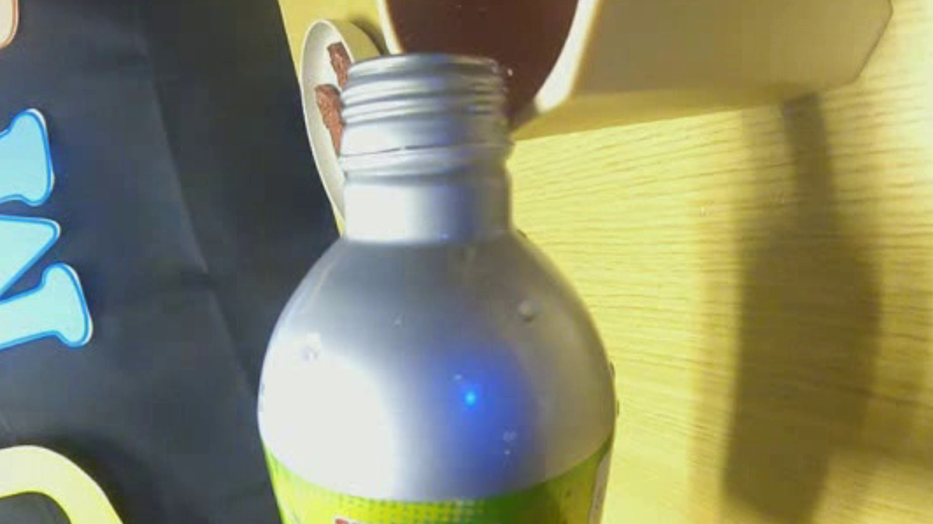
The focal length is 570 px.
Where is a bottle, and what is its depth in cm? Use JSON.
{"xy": [437, 372], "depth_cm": 7.9}
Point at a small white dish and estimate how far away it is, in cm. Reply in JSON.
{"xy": [328, 30], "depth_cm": 41.7}
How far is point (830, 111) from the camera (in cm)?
12.5
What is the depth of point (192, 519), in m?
0.670
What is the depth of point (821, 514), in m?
0.173
